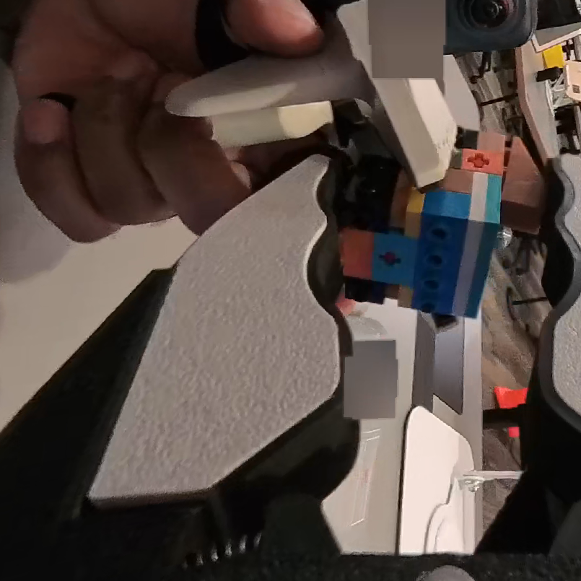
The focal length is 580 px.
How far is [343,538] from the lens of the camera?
410mm

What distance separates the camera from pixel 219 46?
15.6 centimetres

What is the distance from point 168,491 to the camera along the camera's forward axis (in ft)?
0.235

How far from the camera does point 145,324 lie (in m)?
0.092

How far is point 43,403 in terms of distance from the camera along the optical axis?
84mm

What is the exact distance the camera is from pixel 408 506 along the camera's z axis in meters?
0.486

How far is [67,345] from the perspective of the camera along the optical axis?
0.892ft

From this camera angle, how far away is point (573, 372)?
0.234 feet

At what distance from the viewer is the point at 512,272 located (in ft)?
13.725
